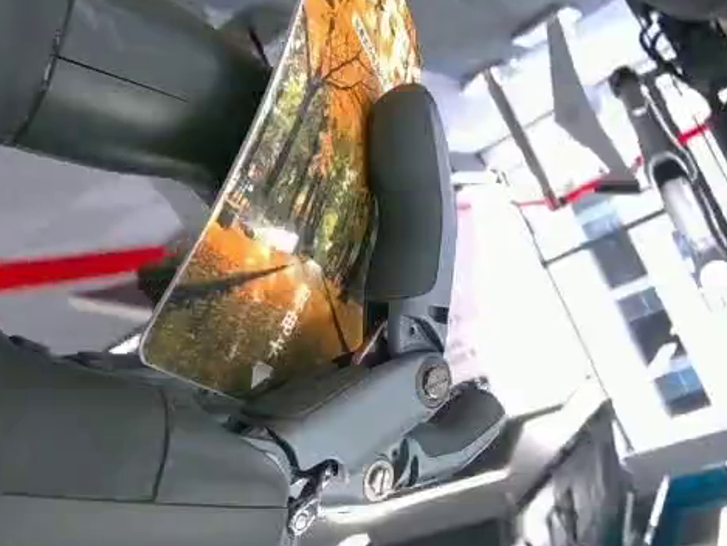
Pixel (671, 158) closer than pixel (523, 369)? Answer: Yes
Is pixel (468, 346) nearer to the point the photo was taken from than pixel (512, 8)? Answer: No
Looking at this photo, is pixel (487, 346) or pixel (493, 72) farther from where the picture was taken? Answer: pixel (487, 346)
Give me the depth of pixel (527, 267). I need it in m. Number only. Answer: 5.22
